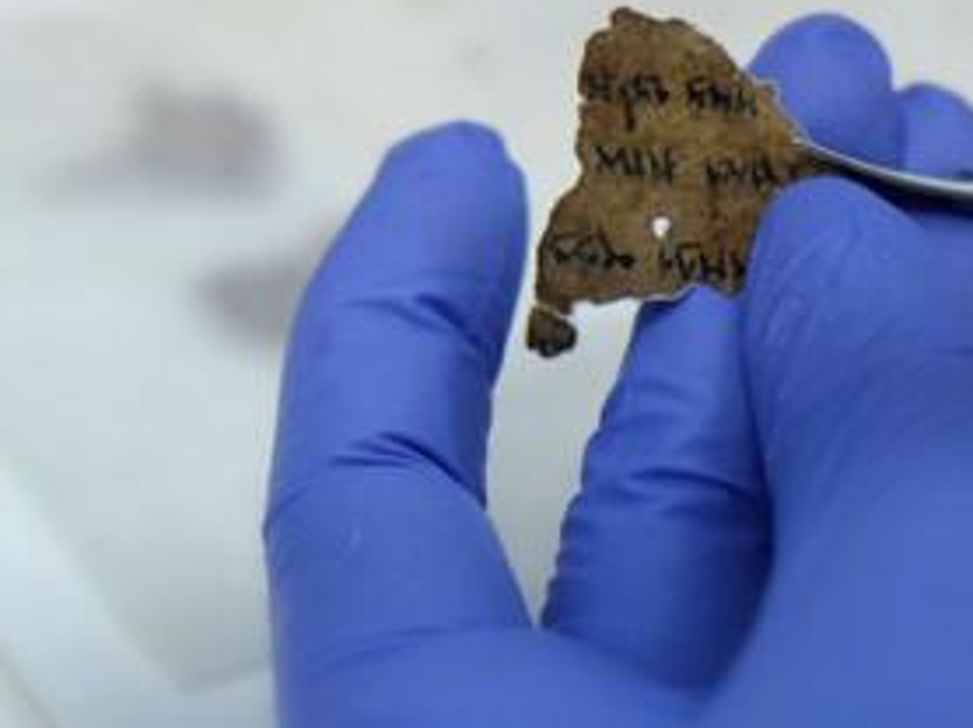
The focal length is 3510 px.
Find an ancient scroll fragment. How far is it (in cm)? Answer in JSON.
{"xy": [659, 173], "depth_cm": 30.6}
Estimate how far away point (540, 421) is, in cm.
35.5
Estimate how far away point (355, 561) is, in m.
0.292
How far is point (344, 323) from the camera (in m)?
0.311
